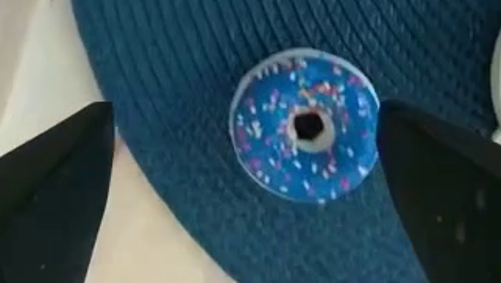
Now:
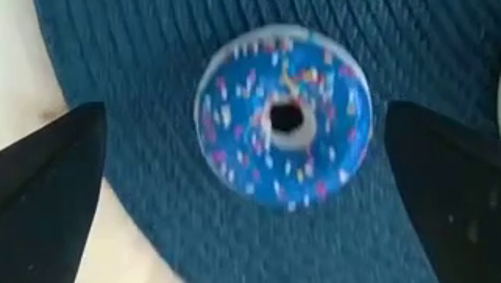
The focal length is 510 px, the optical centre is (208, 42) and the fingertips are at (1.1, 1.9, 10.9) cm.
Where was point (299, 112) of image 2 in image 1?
[319, 119]
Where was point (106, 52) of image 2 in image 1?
[150, 86]
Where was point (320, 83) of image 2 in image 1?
[333, 93]
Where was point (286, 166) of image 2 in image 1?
[312, 166]
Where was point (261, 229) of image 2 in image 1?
[298, 227]
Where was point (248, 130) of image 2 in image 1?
[277, 139]
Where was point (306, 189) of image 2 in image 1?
[332, 185]
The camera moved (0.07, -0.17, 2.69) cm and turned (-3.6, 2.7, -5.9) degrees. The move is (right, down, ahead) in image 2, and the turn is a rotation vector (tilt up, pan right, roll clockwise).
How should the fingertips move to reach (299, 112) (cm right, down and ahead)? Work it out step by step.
Same point in image 1: (319, 119)
Lens distortion: small, but there's too little parallax to triangulate reliably
Estimated depth ≈ 14.3 cm
Right of the camera = (x - centre x) × depth / focal length = (299 - 208) × 14.3 / 510 = 2.6 cm
Down from the camera = (y - centre y) × depth / focal length = (112 - 42) × 14.3 / 510 = 2.0 cm
From the fingertips = (right, down, depth) - fingertips = (2.6, 2.0, 14.3) - (1.1, 1.9, 10.9) = (1.5, 0.1, 3.4) cm
Between the fingers? no
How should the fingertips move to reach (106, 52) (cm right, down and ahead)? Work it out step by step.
Same point in image 1: (150, 86)
Lens distortion: small
Without the rotation = (150, 86) rotated by (3.6, -2.7, 5.9) degrees = (123, 47)
Disparity in x = 123 - 106 = 17 px
Pixels from centre = 123 - 208 = -85 px
Depth = (focal length × move right - pixels from centre × move ahead) / disparity = (510 × 0.07 - (-85) × 2.69) / 17 = (35.7 - (-228.65)) / 17 = 264.35 / 17 = 15.6 cm
Right of the camera = (x - centre x) × depth / focal length = (106 - 208) × 15.6 / 510 = -3.1 cm
Down from the camera = (y - centre y) × depth / focal length = (52 - 42) × 15.6 / 510 = 0.3 cm
From the fingertips = (right, down, depth) - fingertips = (-3.1, 0.3, 15.6) - (1.1, 1.9, 10.9) = (-4.2, -1.6, 4.7) cm
Between the fingers? no
